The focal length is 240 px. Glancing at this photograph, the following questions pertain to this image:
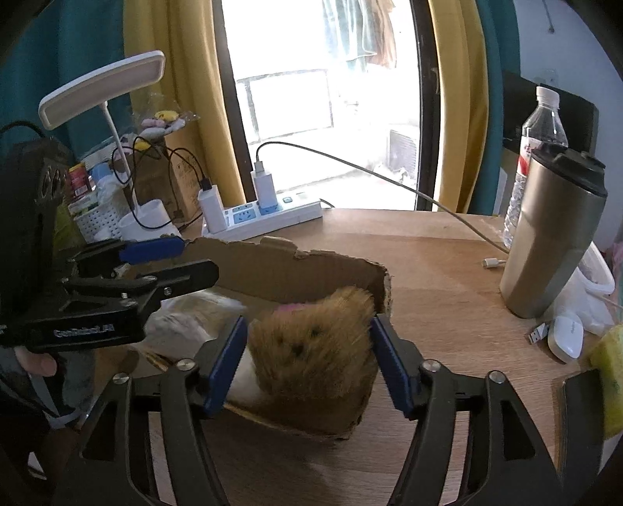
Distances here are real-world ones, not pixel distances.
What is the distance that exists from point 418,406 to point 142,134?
530 mm

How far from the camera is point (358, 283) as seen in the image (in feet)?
0.618

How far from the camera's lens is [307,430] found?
0.142 metres

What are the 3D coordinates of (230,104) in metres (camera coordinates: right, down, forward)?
(-0.218, -0.423, 0.556)

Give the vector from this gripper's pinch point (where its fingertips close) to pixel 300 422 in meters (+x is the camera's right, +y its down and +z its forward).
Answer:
(-0.007, 0.089, 0.018)

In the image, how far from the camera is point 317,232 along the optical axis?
0.346 m

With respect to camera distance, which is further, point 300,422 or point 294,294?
point 294,294

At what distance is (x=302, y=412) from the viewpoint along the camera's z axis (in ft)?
0.502

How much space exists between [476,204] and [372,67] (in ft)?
3.365

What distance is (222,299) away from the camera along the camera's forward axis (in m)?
0.194

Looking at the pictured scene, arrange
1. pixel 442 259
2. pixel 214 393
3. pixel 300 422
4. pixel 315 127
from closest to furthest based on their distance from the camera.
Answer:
pixel 214 393
pixel 300 422
pixel 442 259
pixel 315 127

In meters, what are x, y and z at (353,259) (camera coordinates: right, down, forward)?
(0.035, 0.003, 0.180)

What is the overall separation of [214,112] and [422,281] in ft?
1.594

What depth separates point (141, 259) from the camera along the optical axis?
0.168 meters

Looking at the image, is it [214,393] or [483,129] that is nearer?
[214,393]

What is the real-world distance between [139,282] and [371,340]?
0.403 ft

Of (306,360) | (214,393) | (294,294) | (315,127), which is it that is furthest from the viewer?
(315,127)

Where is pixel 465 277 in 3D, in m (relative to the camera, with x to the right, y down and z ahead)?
(0.180, 0.026, 0.231)

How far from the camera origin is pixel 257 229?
350 millimetres

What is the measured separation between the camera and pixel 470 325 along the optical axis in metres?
0.184

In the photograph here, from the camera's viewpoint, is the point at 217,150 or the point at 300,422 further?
the point at 217,150

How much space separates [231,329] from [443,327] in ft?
0.618

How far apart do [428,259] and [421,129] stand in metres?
0.923

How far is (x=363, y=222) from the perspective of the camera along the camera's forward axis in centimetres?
34.7

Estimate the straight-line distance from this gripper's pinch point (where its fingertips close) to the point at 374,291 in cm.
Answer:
7.6

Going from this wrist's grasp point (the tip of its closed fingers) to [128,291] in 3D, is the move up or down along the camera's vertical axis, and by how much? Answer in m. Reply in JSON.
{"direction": "up", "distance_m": 0.019}

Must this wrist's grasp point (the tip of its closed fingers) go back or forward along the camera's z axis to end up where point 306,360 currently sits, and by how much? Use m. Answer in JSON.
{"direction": "back", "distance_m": 0.033}
